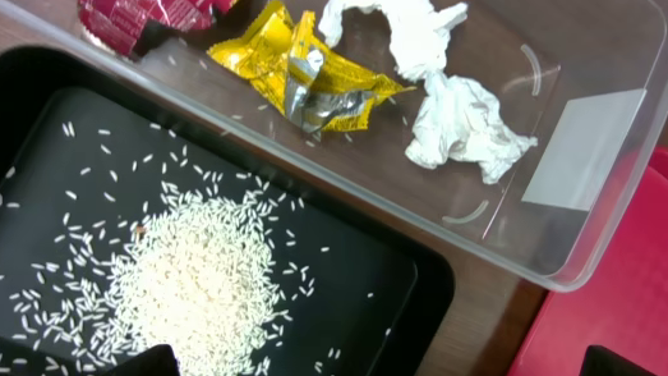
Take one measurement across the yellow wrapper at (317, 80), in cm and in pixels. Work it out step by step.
True span: about 9.0 cm
Edge pixels: (250, 25), (368, 122)
Span in the image = sqrt((368 - 250)^2 + (122 - 25)^2) = 153 px
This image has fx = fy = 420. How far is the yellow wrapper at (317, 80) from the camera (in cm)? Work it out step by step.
Depth = focal length * true span / span in the image = 420 * 9.0 / 153 = 24.7 cm
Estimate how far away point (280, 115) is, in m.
0.263
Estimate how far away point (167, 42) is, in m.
0.241
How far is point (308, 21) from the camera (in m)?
0.222
